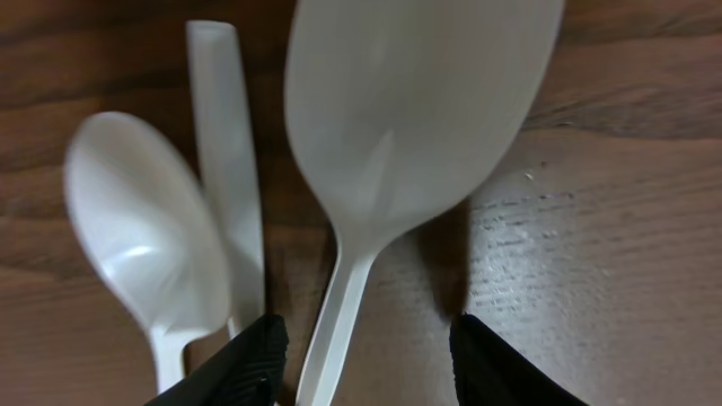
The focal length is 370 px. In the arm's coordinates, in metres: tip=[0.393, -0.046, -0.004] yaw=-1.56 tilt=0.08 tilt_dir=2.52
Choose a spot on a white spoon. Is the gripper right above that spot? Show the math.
White spoon: pixel (143, 226)
Going straight down, the gripper lands at: (359, 326)
Gap right in the image ≈ -0.047 m
Gap up in the image ≈ 0.033 m
Image right, in the arm's axes = (cos(yaw), sin(yaw)) = (cos(-1.56), sin(-1.56)) = (0.011, -1.000)
Image up, in the arm's axes = (-sin(yaw), cos(yaw)) = (1.000, 0.011)
Move = gap right × image right + gap up × image up = -0.047 × (0.011, -1.000) + 0.033 × (1.000, 0.011) = (0.032, 0.047) m
Goal = tip + move = (0.393, -0.046) + (0.032, 0.047) = (0.425, 0.001) m
Length of the move = √(0.032² + 0.047²) = 0.057 m
Lined up (within 0.02 m)? 0.057 ≥ 0.02, so no
